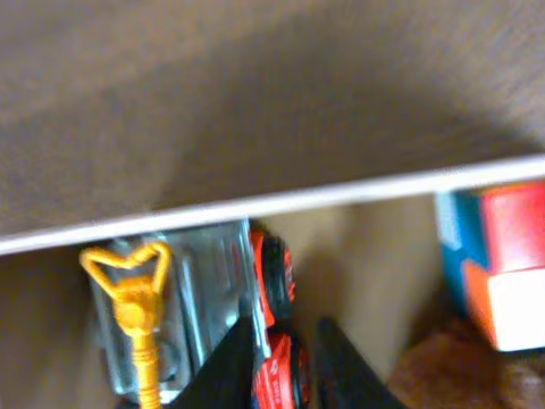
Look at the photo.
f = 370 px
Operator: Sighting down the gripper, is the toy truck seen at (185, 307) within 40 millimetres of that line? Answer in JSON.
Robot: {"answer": true}
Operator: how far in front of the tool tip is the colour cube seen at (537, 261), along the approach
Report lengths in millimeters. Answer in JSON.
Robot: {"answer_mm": 19}
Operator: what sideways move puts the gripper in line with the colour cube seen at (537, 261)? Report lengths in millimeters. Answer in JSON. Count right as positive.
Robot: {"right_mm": 74}
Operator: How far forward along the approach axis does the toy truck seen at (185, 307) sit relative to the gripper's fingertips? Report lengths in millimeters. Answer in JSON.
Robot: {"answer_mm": 11}
